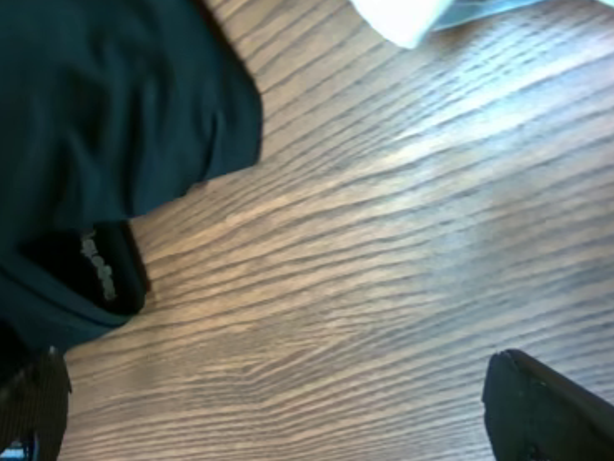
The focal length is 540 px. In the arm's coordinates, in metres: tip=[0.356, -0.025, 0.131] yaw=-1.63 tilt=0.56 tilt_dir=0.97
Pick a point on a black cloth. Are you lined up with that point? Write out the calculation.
Black cloth: pixel (40, 97)
Spot straight below the gripper: (442, 221)
Offset right in the image ≈ -0.179 m
Offset up in the image ≈ 0.048 m
Image right, in the arm's axes = (cos(yaw), sin(yaw)) = (cos(-1.63), sin(-1.63)) = (-0.059, -0.998)
Image up, in the arm's axes = (-sin(yaw), cos(yaw)) = (0.998, -0.059)
Move = offset right * image right + offset up * image up = -0.179 * (-0.059, -0.998) + 0.048 * (0.998, -0.059) = (0.058, 0.176) m
Goal = tip + move = (0.356, -0.025) + (0.058, 0.176) = (0.414, 0.151) m
Distance to move = sqrt(0.058^2 + 0.176^2) = 0.185 m
Lined up (within 0.02 m)? 0.185 >= 0.02, so no
